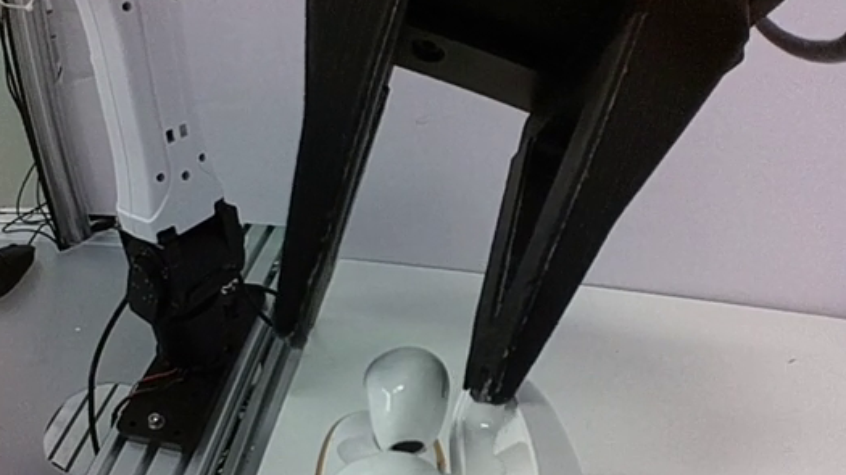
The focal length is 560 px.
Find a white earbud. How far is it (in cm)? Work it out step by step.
Location: (406, 380)
Edge pixels: (368, 400), (447, 400)
Span in pixels = 447 - 368 = 79 px
True span ≈ 1.3 cm
Distance from the camera = focal length * true span / span in pixels = 560 * 1.3 / 79 = 9.2 cm
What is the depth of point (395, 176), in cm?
54.3
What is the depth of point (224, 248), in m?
0.391
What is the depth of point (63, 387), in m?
0.438
